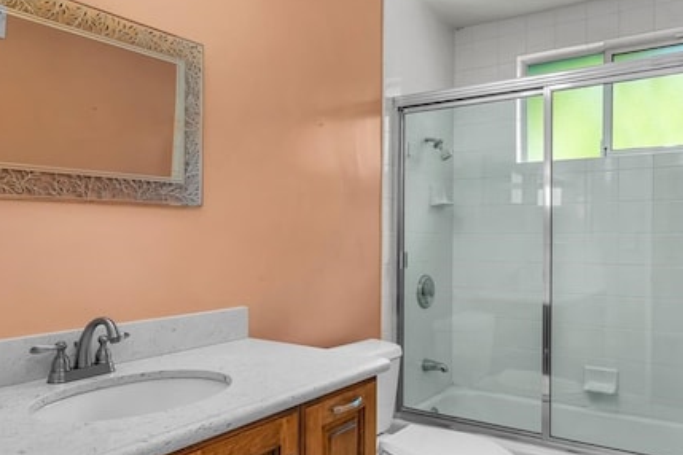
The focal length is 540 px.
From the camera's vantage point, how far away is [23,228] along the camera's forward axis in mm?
1333

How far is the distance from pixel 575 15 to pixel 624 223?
130 cm

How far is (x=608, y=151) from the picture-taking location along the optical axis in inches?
96.4

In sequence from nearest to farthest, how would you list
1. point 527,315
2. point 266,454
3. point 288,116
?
point 266,454 < point 288,116 < point 527,315

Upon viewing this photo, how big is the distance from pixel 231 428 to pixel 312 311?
1.15 metres

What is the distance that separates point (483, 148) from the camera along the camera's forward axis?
274 centimetres

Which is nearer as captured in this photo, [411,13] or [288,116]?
[288,116]

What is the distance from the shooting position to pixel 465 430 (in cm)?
256

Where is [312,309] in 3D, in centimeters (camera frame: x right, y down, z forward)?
(-11, 33, 216)

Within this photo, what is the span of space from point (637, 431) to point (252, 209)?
1.88m

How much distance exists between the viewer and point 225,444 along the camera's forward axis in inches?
40.2

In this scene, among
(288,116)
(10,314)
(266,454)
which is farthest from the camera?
(288,116)

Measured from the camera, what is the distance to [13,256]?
132 cm

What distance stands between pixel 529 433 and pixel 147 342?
1728 millimetres

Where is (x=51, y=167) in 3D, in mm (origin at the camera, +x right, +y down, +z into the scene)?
(-689, -142, 1375)

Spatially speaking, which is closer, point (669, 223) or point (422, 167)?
point (669, 223)

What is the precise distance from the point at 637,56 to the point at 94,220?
2799 millimetres

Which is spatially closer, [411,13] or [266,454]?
[266,454]

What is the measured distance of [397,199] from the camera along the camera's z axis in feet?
8.97

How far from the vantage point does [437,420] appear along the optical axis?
2658mm

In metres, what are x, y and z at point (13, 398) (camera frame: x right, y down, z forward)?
(-0.67, 0.35, 1.17)

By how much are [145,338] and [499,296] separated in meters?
1.79

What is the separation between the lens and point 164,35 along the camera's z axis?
64.3 inches
